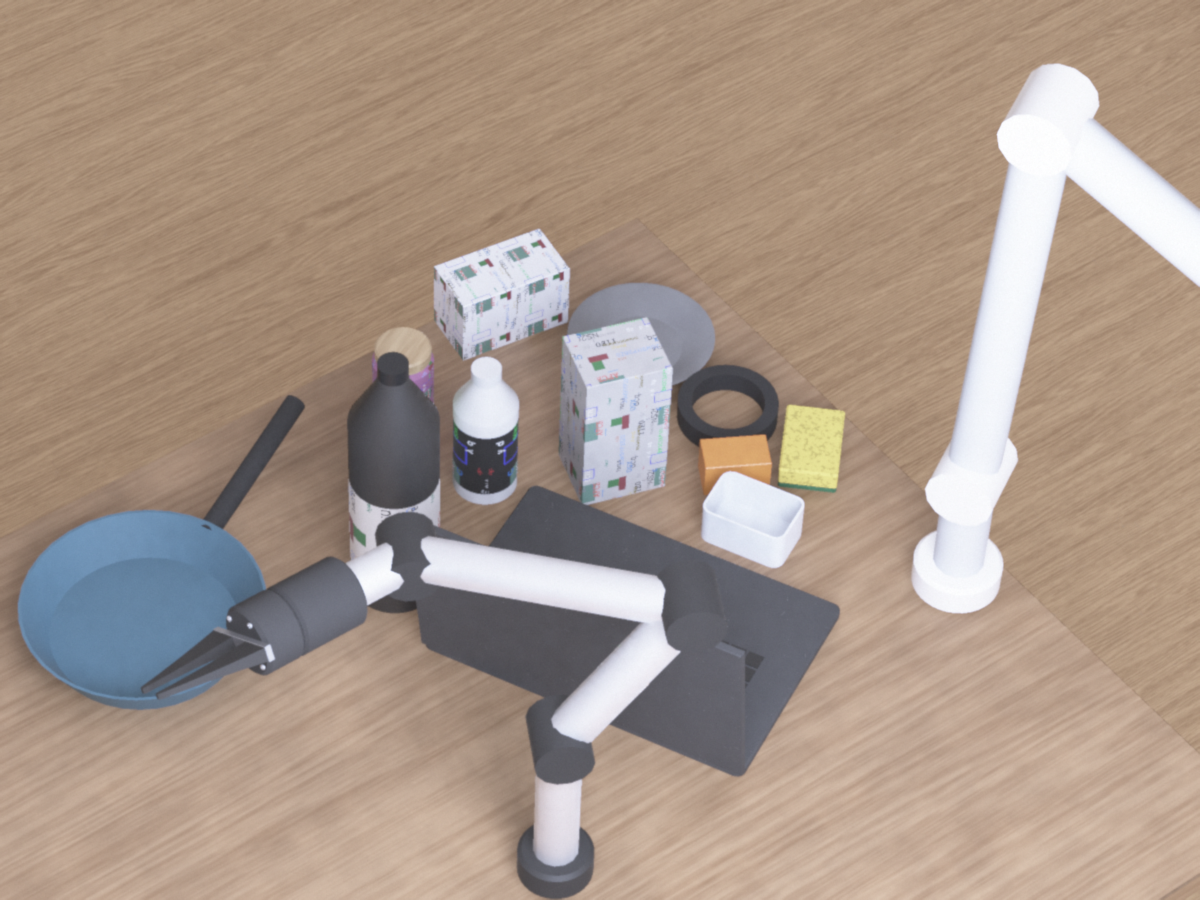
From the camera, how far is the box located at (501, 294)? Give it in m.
about 3.94 m
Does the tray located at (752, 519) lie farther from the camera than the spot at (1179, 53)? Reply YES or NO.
NO
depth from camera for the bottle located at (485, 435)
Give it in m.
about 3.78 m
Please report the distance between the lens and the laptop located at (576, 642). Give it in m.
about 3.57 m
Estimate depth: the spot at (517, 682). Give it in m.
about 3.69 m
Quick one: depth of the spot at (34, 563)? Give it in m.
about 3.72 m
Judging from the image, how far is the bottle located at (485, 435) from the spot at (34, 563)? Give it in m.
about 0.46 m
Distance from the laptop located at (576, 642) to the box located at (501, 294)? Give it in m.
about 0.51 m
